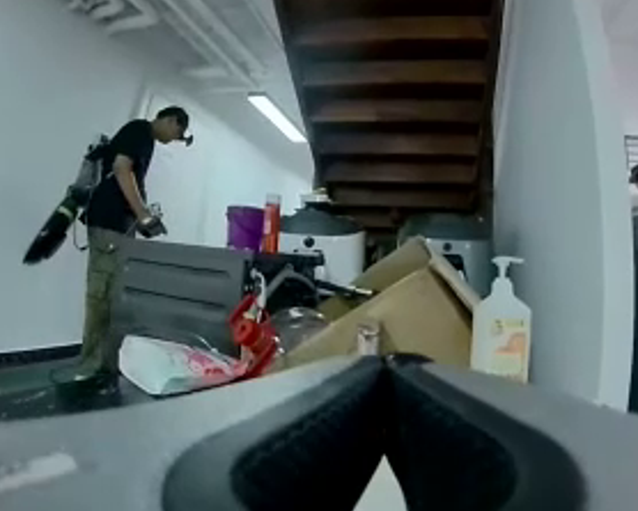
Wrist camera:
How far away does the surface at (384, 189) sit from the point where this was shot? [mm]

Around 2847 millimeters.

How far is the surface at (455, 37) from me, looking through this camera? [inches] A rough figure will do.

62 inches or so.

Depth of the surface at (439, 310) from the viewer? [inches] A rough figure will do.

Depth: 27 inches.

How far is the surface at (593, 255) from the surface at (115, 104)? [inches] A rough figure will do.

About 120 inches apart.

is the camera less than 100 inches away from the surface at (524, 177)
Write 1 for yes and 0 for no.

1

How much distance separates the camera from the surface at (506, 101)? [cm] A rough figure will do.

It's about 198 centimeters away.

